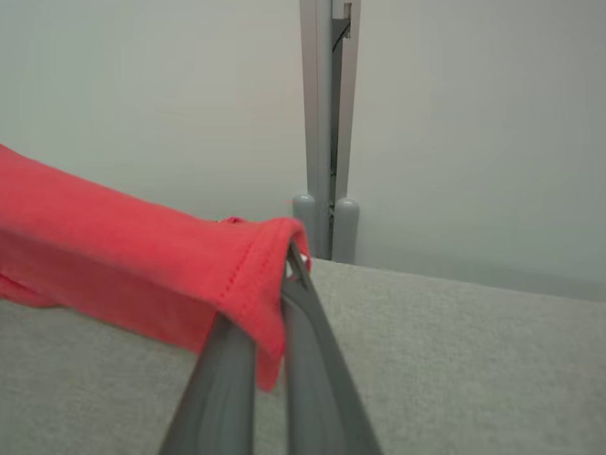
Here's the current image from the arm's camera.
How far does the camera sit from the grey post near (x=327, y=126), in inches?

around 17.6 inches

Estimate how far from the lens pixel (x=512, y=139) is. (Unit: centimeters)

around 40.4 centimeters

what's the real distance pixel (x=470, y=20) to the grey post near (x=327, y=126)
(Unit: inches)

around 7.8 inches

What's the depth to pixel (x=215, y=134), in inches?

around 19.3 inches

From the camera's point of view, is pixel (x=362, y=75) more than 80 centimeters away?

no

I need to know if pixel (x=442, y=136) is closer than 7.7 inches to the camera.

no

